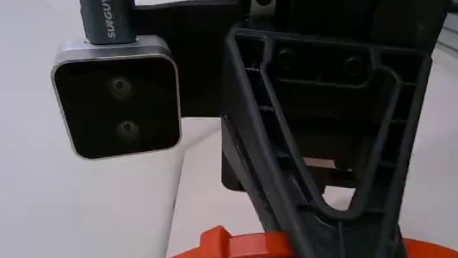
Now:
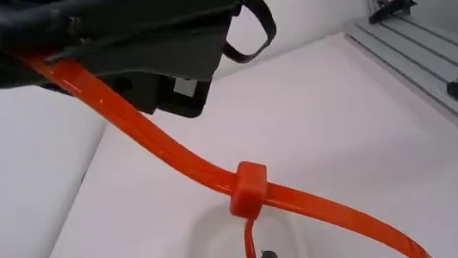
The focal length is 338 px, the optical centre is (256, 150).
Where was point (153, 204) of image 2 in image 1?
[244, 221]
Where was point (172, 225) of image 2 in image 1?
hidden
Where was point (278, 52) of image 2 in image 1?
hidden
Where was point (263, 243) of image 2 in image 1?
hidden
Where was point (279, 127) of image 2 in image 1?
hidden
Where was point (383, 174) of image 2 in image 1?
out of view
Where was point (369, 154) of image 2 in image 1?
[450, 143]
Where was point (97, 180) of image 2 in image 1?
[187, 206]
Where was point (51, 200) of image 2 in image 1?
[152, 229]
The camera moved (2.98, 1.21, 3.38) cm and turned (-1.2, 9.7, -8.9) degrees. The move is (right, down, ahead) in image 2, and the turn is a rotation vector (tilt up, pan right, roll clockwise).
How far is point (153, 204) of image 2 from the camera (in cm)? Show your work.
Match in image 1: (244, 221)
Lens distortion: small
Without the rotation = (244, 221) rotated by (1.2, -9.7, 8.9) degrees = (176, 208)
Parallax in x = 176 - 153 = 23 px
Pixels from centre = 176 - 256 = -80 px
Depth = (focal length * move right - pixels from centre * move ahead) / parallax = (338 * 2.98 - (-80) * 3.38) / 23 = (1007.24 - (-270.4)) / 23 = 1277.64 / 23 = 55.5 cm
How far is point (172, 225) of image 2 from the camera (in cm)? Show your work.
Match in image 1: hidden, so can't triangulate
Depth ~ 50.9 cm
